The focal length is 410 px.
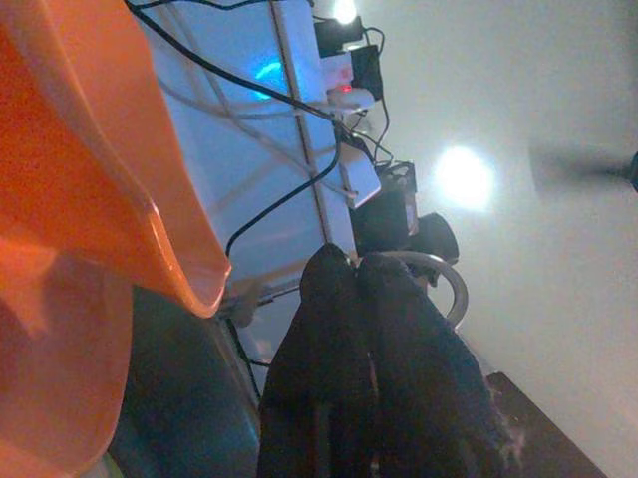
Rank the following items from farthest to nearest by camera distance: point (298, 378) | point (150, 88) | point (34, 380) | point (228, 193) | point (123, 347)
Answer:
point (228, 193) > point (150, 88) > point (123, 347) > point (34, 380) > point (298, 378)

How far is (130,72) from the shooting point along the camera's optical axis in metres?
0.23

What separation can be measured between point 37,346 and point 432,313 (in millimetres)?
149

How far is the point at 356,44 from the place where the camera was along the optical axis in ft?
1.86

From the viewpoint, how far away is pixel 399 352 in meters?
0.06

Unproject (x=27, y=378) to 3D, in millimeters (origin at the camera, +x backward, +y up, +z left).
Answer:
(-137, -48, 101)

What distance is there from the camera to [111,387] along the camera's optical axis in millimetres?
164

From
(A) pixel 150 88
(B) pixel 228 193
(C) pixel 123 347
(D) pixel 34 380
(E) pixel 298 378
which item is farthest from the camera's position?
(B) pixel 228 193

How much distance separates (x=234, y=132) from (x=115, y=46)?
0.27 m

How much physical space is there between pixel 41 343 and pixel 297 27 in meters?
0.42

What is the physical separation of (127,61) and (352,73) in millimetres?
389

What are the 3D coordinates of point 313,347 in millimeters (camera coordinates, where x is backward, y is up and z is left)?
(-65, -17, 1)

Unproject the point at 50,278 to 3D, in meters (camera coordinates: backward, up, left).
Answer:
(-0.160, -0.015, 0.109)

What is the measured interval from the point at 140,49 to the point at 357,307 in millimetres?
233

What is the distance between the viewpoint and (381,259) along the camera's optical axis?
87 mm

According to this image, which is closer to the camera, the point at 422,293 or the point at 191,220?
the point at 422,293

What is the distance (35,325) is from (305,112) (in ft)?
1.32

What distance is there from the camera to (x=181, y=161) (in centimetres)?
25.6

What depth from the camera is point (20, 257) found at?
14.6 cm

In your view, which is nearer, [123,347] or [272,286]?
[123,347]

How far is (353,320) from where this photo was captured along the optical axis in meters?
0.07

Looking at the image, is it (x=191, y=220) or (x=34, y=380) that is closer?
(x=34, y=380)

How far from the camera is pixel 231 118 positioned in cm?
47.7
